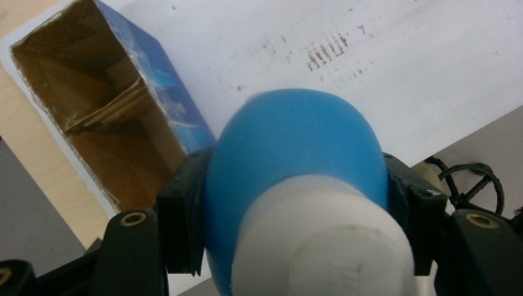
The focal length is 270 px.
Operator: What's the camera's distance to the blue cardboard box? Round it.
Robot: Around 40 centimeters.
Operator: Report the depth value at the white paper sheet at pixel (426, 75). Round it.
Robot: Around 43 centimeters.
